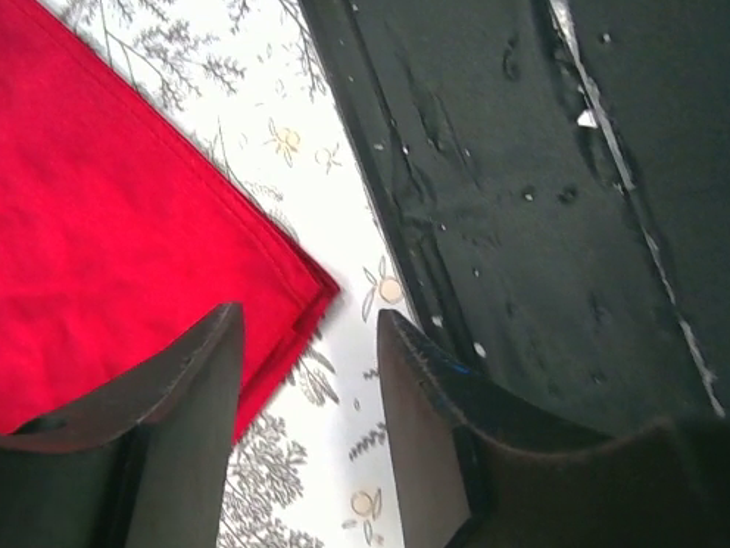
| the surface at [69, 55] observed depth | 21 cm |
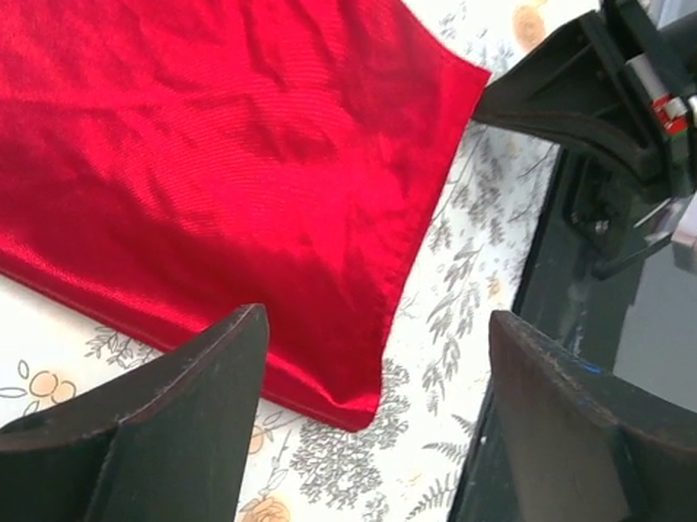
| the surface at [368, 312] observed depth | 30 cm |
